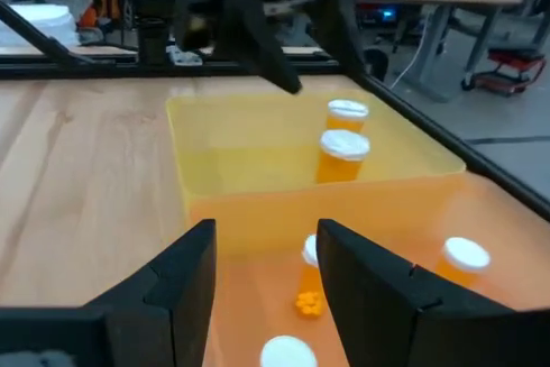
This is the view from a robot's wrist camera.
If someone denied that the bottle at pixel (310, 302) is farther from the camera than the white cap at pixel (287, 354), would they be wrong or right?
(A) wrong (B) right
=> (A) wrong
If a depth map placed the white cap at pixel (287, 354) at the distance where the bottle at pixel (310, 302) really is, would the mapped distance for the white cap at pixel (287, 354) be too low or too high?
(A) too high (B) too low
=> (A) too high
